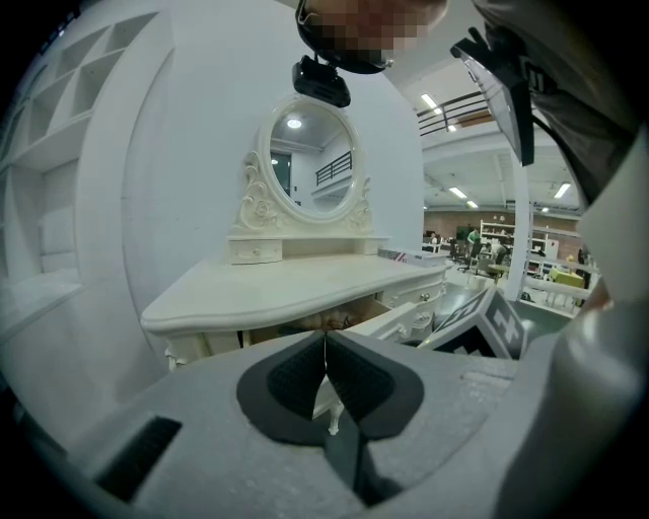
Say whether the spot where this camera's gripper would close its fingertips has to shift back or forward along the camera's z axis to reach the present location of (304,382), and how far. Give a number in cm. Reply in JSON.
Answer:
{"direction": "back", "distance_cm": 3.2}

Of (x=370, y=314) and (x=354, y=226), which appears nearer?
(x=370, y=314)

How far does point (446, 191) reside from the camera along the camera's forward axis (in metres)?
3.90

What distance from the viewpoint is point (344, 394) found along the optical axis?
0.265 feet

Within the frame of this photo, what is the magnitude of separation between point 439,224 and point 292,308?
620.7 centimetres

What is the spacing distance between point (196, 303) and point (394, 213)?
43.21 inches

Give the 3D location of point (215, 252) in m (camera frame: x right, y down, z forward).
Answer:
(-0.436, -0.015, 0.530)

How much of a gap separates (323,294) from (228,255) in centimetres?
36.4

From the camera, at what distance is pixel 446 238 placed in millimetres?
4512

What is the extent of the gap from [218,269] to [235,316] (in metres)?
0.30

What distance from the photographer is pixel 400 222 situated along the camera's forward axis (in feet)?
3.31

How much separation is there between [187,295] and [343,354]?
31.1 cm

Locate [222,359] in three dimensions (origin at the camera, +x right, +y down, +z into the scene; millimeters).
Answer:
(-55, 55, 63)

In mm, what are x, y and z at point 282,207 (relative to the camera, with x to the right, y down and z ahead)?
(-175, -203, 595)

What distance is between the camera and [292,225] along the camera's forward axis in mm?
636

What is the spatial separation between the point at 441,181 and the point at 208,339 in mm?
5782

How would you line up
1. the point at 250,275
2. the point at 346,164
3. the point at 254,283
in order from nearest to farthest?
1. the point at 254,283
2. the point at 250,275
3. the point at 346,164

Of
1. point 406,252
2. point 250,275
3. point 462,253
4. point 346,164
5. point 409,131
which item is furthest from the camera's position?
point 462,253

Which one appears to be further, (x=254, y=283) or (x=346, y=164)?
(x=346, y=164)

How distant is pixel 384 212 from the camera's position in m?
0.92

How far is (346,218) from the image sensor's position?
2.506 ft

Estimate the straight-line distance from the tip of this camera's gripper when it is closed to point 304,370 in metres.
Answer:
0.04

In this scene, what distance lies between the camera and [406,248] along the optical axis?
108.5 centimetres

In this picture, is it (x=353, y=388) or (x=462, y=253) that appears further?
(x=462, y=253)

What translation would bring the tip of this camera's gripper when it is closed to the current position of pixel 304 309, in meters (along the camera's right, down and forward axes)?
(-0.041, 0.033, 0.129)

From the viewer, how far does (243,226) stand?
1.761 ft

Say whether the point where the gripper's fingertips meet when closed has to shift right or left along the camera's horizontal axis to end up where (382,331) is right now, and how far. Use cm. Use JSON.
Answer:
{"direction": "right", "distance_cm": 8.8}
